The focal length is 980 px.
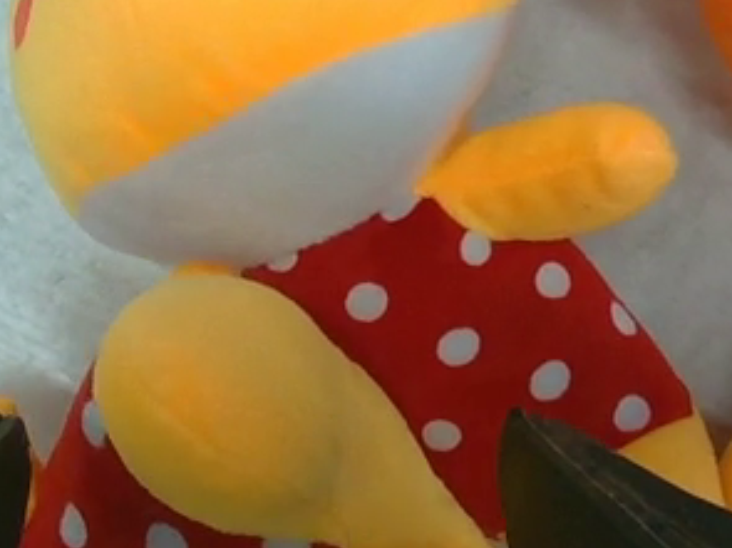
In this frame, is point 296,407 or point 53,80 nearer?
point 296,407

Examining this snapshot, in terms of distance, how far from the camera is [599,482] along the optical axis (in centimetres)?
11.0

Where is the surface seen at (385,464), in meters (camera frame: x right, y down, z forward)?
(0.003, 0.031, 0.160)

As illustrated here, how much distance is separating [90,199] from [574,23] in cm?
13.2

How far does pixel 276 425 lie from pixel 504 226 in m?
0.074

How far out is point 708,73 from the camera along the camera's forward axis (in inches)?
9.99

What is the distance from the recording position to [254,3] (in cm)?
15.7

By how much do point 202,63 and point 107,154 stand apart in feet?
0.084

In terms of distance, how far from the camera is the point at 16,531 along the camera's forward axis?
0.139 meters

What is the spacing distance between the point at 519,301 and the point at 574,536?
3.33 inches

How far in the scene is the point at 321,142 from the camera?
0.553ft

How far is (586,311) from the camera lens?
0.653 ft

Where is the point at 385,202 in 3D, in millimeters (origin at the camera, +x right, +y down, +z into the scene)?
(3, -13, 186)

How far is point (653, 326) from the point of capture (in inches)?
10.26

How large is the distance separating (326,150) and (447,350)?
0.048m

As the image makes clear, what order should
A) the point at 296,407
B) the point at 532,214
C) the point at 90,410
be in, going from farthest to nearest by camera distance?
the point at 532,214, the point at 90,410, the point at 296,407

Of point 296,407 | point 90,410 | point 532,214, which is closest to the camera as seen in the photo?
point 296,407

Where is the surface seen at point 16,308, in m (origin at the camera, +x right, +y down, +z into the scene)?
(-0.090, 0.009, 0.244)

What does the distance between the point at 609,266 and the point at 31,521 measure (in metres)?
0.156

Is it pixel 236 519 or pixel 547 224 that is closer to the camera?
pixel 236 519

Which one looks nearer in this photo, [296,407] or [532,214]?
[296,407]

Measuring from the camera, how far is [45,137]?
17.8 cm

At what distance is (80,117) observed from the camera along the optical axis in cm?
16.9
